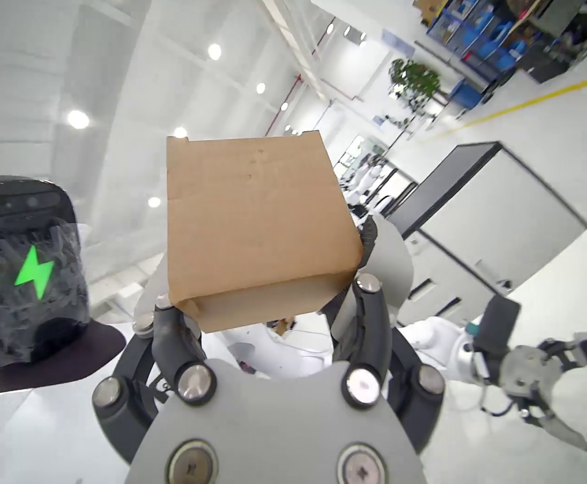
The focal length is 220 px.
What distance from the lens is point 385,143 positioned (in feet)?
22.697

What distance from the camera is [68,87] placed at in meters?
2.502

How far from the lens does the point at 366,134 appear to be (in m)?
7.014

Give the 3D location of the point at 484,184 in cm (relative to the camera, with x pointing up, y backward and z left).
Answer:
(19.0, -73.0, -63.8)

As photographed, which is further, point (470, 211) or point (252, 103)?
point (252, 103)

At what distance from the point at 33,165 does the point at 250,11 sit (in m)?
4.738

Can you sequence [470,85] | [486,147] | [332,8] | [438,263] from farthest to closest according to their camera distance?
1. [332,8]
2. [470,85]
3. [438,263]
4. [486,147]

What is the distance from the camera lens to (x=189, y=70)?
3.785 meters

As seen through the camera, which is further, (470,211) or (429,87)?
(429,87)

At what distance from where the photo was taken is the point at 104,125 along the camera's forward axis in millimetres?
3181

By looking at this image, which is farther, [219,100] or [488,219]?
[219,100]

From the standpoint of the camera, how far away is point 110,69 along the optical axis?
9.183ft

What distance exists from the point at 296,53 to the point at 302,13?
0.888m

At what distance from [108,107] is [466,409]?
4845 millimetres

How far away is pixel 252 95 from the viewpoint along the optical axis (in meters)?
5.471

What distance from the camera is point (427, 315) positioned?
3.250 ft

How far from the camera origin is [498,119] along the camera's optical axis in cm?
283.5

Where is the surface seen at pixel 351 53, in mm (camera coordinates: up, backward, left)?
(5567, -6208, -1715)

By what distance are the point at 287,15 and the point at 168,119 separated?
11.399 ft

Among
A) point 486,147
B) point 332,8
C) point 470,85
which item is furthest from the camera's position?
point 332,8

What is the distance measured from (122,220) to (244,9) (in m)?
4.976

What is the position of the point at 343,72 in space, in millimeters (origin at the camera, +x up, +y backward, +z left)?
(5198, -6529, -1511)

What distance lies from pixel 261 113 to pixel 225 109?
4.639 feet
